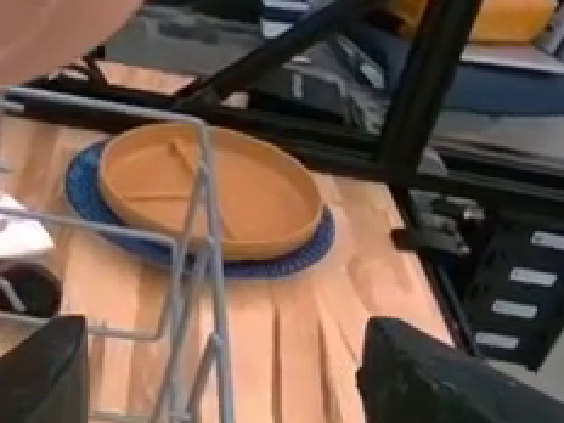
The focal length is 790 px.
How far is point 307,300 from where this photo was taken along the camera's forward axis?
593 mm

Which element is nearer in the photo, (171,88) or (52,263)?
(52,263)

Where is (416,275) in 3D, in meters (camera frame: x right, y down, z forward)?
(0.104, 0.052, 0.666)

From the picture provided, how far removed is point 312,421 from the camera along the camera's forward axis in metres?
0.485

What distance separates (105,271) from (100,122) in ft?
0.745

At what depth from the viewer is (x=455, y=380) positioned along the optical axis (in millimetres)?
86

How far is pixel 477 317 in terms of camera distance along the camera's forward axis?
0.875m

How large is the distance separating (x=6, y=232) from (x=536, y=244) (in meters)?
0.537

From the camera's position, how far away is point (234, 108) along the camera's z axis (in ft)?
2.635

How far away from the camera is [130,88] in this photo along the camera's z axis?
78.9 cm

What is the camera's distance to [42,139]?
0.698 m

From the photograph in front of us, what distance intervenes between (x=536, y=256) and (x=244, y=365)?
431 millimetres

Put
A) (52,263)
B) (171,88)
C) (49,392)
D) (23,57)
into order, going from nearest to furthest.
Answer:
(49,392), (23,57), (52,263), (171,88)

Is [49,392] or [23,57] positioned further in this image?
[23,57]

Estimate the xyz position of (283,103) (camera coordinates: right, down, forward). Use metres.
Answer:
(-0.003, -0.114, 0.843)

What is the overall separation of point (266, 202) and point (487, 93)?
1271 millimetres

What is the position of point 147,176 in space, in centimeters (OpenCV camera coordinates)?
(-11.4, -2.9, 64.5)

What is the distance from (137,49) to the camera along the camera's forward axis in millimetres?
3053

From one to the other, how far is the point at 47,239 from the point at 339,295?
0.729 feet

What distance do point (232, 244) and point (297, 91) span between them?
1.120 ft

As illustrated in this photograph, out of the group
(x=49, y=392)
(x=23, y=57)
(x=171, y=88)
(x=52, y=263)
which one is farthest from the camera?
(x=171, y=88)

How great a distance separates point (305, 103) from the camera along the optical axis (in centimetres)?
85.2
